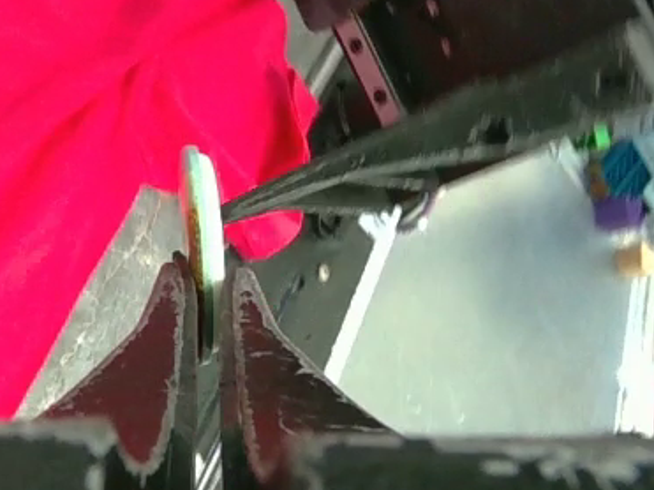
Question: Which one is closer up, the spot at pixel [305, 427] or the spot at pixel [540, 244]? Tell me briefly.
Answer: The spot at pixel [305, 427], I think.

Question: Which one is closer up, the spot at pixel [43, 175] or the spot at pixel [573, 318]? Tell me briefly.
Answer: The spot at pixel [43, 175], I think.

Question: Which one is closer up, the spot at pixel [584, 408] or the spot at pixel [233, 118]? Tell me briefly.
Answer: The spot at pixel [233, 118], I think.

Question: Find the real distance, not the image one, between the spot at pixel [533, 272] and the spot at pixel [540, 244]. Tell me briefly.
Answer: Looks like 1.5 inches.

Question: Is distance camera to the spot at pixel [533, 272] smaller than 58 inches? (yes/no)
Answer: Yes.

Question: Find the distance between the spot at pixel [233, 118] and the spot at pixel [305, 427]. Tell me briefly.
Answer: Roughly 16.9 inches in a straight line.

